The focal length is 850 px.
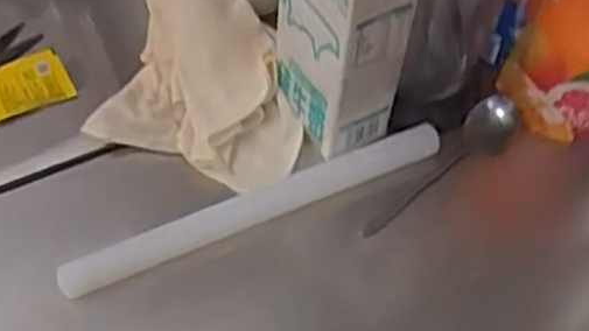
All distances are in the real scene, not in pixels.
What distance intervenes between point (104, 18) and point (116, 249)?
317mm

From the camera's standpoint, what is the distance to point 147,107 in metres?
0.708

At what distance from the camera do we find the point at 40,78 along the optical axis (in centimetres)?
74.3

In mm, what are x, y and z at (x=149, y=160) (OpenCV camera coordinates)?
(-121, -4, 705)

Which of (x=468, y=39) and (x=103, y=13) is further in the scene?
(x=103, y=13)

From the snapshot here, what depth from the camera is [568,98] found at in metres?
0.695

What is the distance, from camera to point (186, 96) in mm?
731

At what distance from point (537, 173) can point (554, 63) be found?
110mm

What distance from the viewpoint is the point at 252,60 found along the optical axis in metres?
0.728

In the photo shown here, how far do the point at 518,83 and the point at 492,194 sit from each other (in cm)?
10.0

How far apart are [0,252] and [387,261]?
0.329 m

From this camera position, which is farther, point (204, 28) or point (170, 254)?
point (204, 28)

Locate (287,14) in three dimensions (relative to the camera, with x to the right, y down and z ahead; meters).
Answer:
(-0.006, -0.117, 0.669)

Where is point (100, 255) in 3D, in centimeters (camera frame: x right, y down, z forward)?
(-14.5, 6.7, 62.2)

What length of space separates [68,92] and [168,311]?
0.235 m

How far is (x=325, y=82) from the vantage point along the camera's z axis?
0.650m

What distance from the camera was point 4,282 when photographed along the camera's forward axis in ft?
2.060

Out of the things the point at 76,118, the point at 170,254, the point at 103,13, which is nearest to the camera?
the point at 170,254

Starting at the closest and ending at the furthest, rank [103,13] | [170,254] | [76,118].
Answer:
[170,254] → [76,118] → [103,13]

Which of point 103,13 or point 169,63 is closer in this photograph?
point 169,63

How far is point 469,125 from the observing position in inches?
28.61

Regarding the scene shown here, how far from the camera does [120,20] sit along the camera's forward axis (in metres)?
0.858

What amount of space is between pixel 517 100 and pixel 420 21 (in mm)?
142
